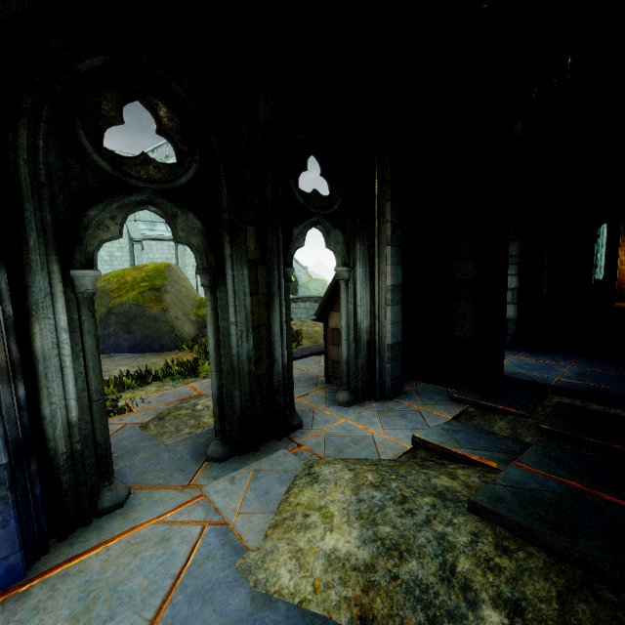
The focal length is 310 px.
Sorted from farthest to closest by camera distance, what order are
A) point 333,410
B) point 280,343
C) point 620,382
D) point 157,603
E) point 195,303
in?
point 195,303 → point 620,382 → point 333,410 → point 280,343 → point 157,603

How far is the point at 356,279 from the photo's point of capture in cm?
493

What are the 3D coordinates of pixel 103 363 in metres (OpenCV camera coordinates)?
(-6.55, 1.60, 9.77)

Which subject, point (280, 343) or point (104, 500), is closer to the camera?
point (104, 500)

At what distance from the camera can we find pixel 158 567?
231 centimetres

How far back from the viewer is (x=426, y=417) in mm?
4590

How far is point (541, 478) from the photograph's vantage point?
9.12 feet

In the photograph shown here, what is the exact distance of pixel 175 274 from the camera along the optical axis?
560 inches

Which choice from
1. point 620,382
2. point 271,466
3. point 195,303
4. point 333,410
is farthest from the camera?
point 195,303

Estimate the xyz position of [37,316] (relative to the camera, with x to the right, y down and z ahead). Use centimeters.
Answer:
(-209, 3, 238)

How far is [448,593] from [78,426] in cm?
300

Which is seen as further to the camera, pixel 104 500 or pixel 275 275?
pixel 275 275

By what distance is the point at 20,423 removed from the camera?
2301 millimetres

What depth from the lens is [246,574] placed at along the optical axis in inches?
87.5

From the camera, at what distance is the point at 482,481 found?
9.14 feet

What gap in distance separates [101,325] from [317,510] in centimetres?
1177

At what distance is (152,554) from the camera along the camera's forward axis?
2424 mm

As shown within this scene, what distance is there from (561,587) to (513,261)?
8024 mm

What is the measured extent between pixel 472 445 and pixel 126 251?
26.5 meters

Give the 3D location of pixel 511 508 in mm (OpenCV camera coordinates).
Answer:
(1437, 1416, 2260)

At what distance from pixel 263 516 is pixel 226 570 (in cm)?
54

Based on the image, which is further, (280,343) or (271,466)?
(280,343)

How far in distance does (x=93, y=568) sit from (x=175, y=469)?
1.19 meters
